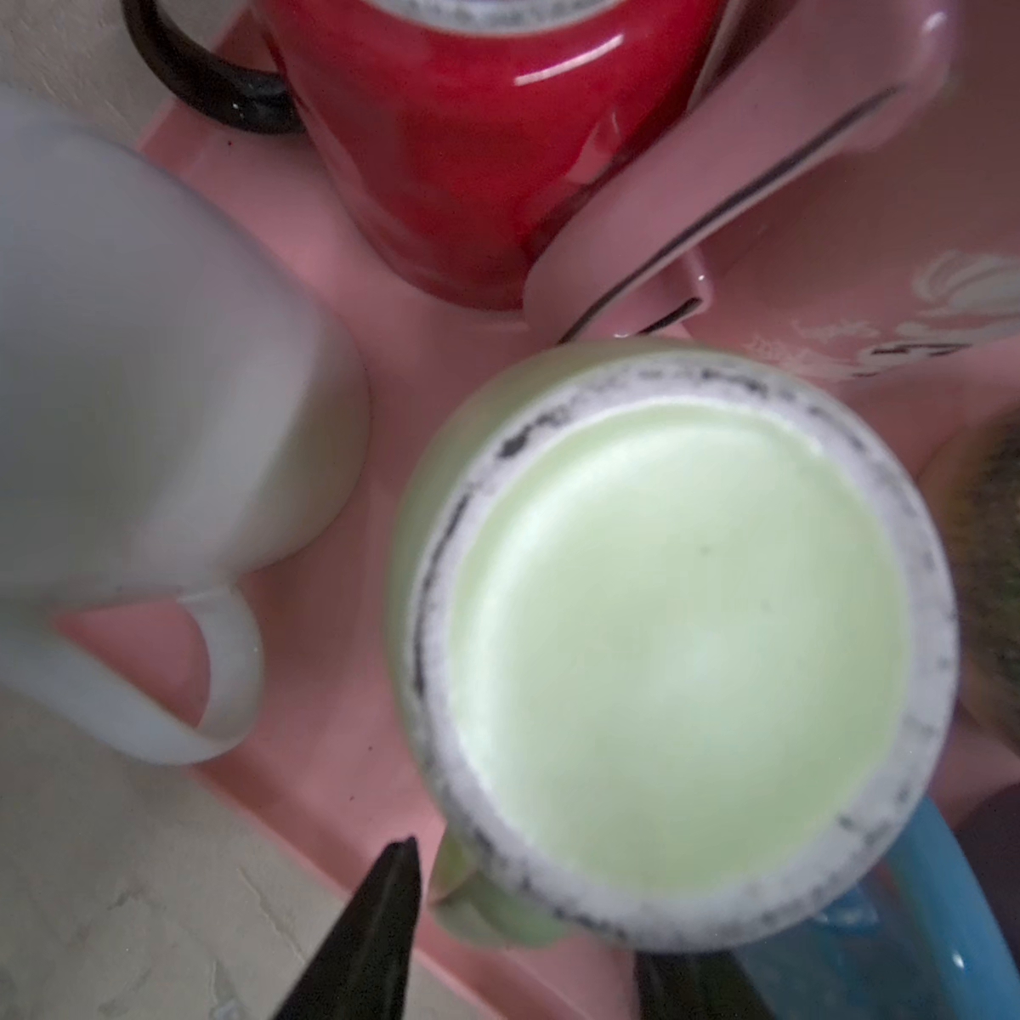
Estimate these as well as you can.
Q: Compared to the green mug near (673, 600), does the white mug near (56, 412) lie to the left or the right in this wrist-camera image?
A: Left
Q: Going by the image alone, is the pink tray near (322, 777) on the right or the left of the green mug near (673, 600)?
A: Left
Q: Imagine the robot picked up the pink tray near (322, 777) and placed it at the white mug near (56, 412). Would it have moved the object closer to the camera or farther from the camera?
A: Closer
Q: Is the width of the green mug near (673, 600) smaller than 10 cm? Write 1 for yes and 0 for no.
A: 1
